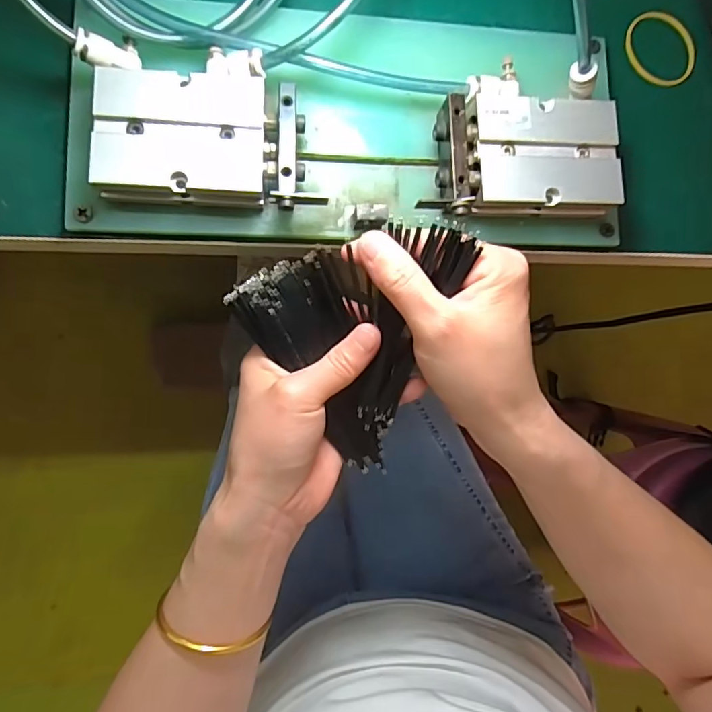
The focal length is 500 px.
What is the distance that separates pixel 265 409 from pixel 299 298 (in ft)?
0.189

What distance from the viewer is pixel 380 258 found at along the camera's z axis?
0.218 metres

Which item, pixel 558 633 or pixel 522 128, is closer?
pixel 522 128

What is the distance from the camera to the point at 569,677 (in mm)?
400

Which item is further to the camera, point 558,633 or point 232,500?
point 558,633

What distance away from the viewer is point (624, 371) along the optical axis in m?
1.225

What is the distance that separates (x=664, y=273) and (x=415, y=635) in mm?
729

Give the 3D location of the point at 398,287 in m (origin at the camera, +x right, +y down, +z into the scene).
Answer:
(0.018, -0.029, 0.215)

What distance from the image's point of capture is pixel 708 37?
296 millimetres

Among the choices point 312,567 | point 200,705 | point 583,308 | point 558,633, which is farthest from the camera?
point 583,308

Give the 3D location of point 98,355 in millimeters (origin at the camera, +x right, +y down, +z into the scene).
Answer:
(-489, -1, 950)

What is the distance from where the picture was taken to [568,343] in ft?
3.403

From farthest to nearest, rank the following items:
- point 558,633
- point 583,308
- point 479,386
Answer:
point 583,308 → point 558,633 → point 479,386

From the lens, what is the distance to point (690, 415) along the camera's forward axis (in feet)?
4.067

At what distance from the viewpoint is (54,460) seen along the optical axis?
90.9cm

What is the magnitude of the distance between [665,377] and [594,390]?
15.9 centimetres

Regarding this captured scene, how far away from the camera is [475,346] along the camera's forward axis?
0.212 m

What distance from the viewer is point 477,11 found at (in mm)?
280

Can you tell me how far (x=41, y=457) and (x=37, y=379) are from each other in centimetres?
14.5

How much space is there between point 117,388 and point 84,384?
60mm

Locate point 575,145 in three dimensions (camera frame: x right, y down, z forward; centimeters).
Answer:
(11.0, -10.6, 25.1)

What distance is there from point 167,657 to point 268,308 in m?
0.174

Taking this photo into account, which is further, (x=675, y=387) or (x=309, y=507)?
(x=675, y=387)
